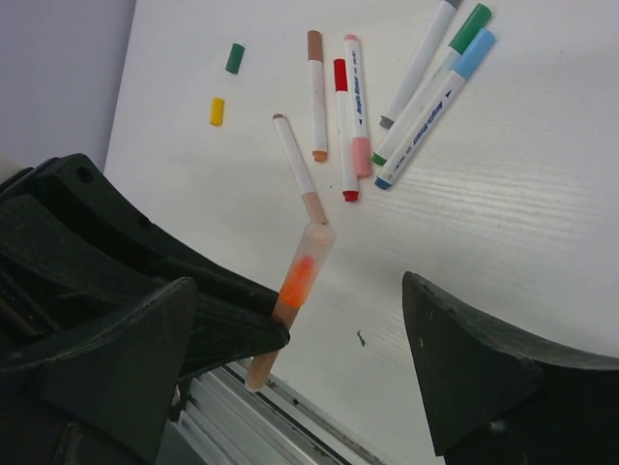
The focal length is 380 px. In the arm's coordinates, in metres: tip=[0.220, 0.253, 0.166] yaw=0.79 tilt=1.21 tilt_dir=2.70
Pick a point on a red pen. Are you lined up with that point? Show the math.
Red pen: pixel (344, 116)
Spot straight below the gripper: (312, 285)
Offset right in the image ≈ -0.065 m (measured parallel to the ground, though from here the point appears right of the landing spot)
Offset up in the image ≈ 0.148 m
Image right, in the arm's axes = (cos(yaw), sin(yaw)) = (cos(0.79), sin(0.79)) = (0.704, 0.710)
Image up, in the arm's axes = (-sin(yaw), cos(yaw)) = (-0.710, 0.704)
Move = offset right × image right + offset up × image up = -0.065 × (0.704, 0.710) + 0.148 × (-0.710, 0.704) = (-0.151, 0.058) m
New position = tip + move = (0.220, 0.253) + (-0.151, 0.058) = (0.069, 0.311) m
Length of the move = √((-0.151)² + 0.058²) = 0.162 m
Lined up (within 0.02 m)? 0.162 ≥ 0.02, so no
